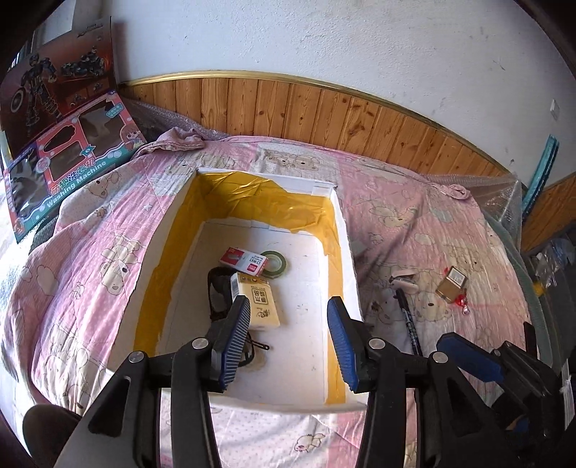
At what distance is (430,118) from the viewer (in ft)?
1.754

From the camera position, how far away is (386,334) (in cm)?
30.7

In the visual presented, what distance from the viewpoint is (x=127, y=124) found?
1.482 feet

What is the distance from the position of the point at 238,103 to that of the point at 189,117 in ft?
0.586

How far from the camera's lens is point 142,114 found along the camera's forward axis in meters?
0.529

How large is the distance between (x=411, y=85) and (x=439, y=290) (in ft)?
1.941

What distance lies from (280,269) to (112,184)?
1.551ft

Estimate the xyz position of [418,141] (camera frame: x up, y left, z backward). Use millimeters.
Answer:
(350, -449, -601)

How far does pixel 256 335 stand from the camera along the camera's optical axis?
0.282 metres

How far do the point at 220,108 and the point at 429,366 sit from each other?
2.464 feet

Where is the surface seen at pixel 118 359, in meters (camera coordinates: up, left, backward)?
(-0.105, 0.154, -0.135)

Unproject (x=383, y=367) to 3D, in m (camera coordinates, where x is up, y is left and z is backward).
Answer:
(-0.043, -0.033, -0.063)

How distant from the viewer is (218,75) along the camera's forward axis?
1.619ft

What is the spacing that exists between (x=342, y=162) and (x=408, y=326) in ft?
1.716

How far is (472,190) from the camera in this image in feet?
2.195

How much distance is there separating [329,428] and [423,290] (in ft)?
1.006

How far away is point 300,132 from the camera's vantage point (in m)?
0.637

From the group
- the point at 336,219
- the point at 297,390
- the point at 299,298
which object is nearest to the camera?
the point at 297,390

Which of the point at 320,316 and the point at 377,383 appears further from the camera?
the point at 320,316

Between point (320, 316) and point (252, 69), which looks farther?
point (252, 69)

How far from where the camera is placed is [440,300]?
363 mm

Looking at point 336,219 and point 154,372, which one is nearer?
point 154,372

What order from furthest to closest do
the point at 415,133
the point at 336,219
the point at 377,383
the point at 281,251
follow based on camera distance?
the point at 415,133 → the point at 281,251 → the point at 336,219 → the point at 377,383
